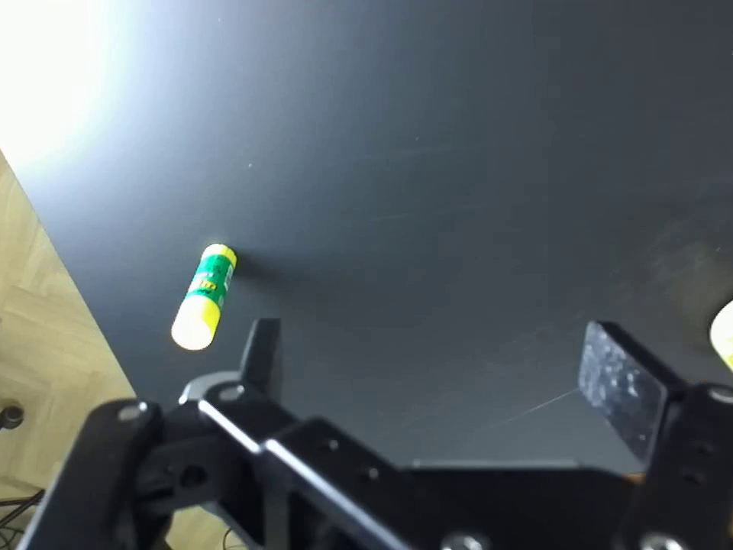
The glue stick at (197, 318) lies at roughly 42 cm from the camera.
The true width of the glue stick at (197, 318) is 3 cm.
